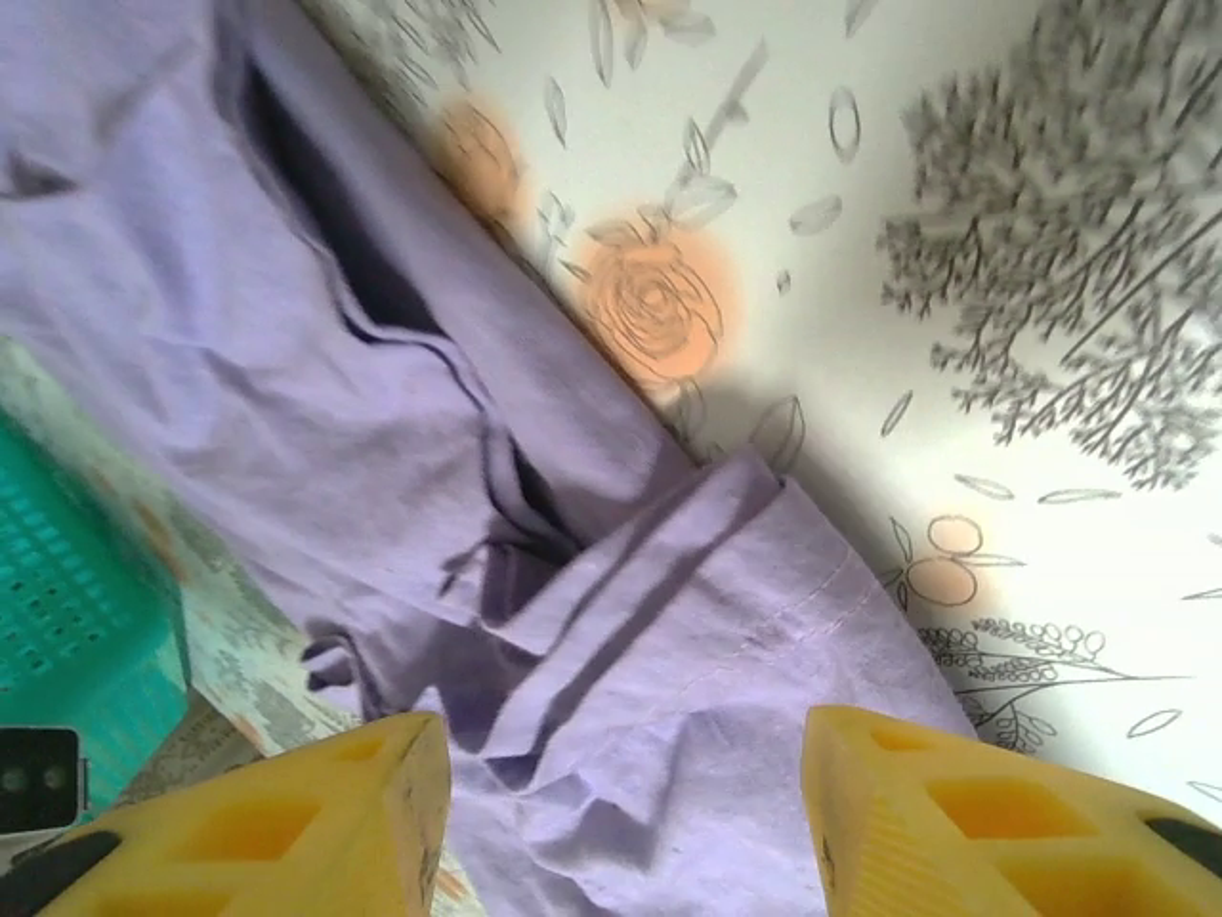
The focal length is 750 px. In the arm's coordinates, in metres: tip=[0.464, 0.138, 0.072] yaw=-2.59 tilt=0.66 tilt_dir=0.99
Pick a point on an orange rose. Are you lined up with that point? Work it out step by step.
Orange rose: at (652, 310)
Going straight down, the gripper lands at: (780, 528)
Gap right in the image ≈ -0.033 m
Gap up in the image ≈ 0.025 m
Image right, in the arm's axes = (cos(yaw), sin(yaw)) = (cos(-2.59), sin(-2.59)) = (-0.852, -0.524)
Image up, in the arm's axes = (-sin(yaw), cos(yaw)) = (0.524, -0.852)
Move = gap right · image right + gap up · image up = -0.033 · (-0.852, -0.524) + 0.025 · (0.524, -0.852) = (0.041, -0.004) m
New position = tip + move = (0.464, 0.138) + (0.041, -0.004) = (0.505, 0.134) m
Length of the move = √(0.041² + (-0.004)²) = 0.041 m
Lined up (within 0.02 m)? 0.041 ≥ 0.02, so no
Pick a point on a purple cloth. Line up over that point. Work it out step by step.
Purple cloth: at (243, 272)
Going straight down, the gripper lands at: (780, 528)
Gap right in the image ≈ -0.137 m
Gap up in the image ≈ 0.009 m
Image right, in the arm's axes = (cos(yaw), sin(yaw)) = (cos(-2.59), sin(-2.59)) = (-0.852, -0.524)
Image up, in the arm's axes = (-sin(yaw), cos(yaw)) = (0.524, -0.852)
Move = gap right · image right + gap up · image up = -0.137 · (-0.852, -0.524) + 0.009 · (0.524, -0.852) = (0.121, 0.064) m
New position = tip + move = (0.464, 0.138) + (0.121, 0.064) = (0.585, 0.202) m
Length of the move = √(0.121² + 0.064²) = 0.137 m
Lined up to begin with (within 0.02 m)? 0.137 ≥ 0.02, so no
